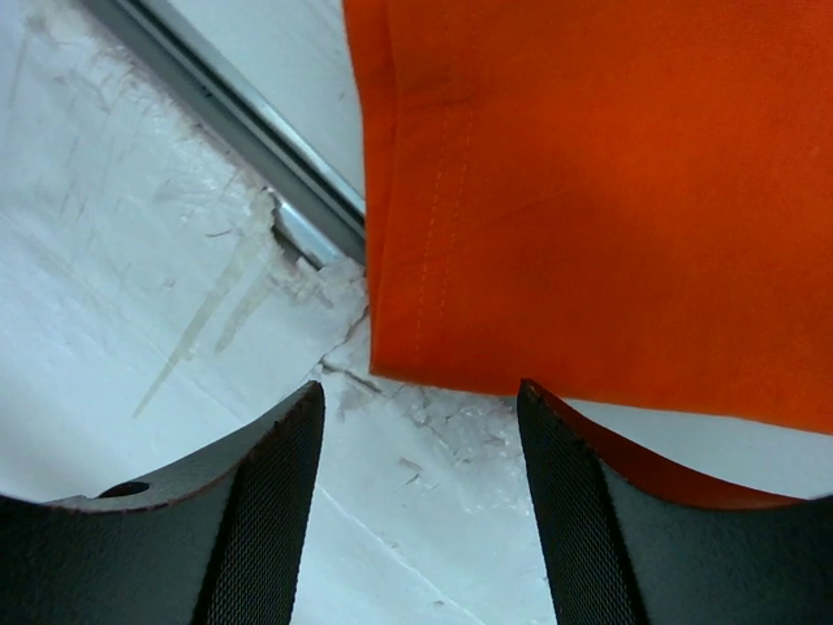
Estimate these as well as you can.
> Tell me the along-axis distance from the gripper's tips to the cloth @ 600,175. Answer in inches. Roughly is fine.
About 1 inch, forward only.
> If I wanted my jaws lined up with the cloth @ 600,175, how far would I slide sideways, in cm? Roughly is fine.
4 centimetres to the right to line up with the cloth @ 600,175.
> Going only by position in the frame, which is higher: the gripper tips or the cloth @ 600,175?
The cloth @ 600,175 is higher in the frame.
